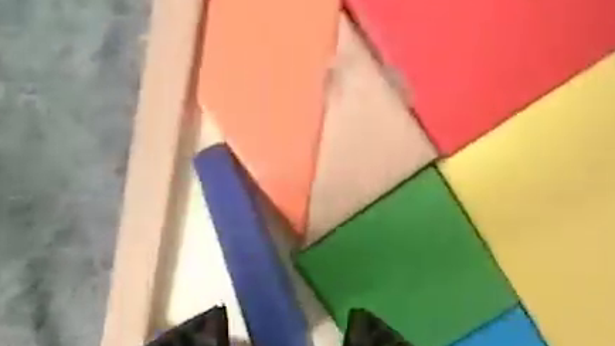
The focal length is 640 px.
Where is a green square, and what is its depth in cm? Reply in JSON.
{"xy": [411, 261], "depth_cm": 14.0}
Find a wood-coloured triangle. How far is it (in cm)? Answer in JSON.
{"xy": [376, 145], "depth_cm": 13.8}
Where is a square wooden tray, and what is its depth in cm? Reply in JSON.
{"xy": [169, 135], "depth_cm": 13.9}
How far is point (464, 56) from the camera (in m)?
0.13
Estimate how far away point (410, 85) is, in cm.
13.5
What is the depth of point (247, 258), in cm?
12.7
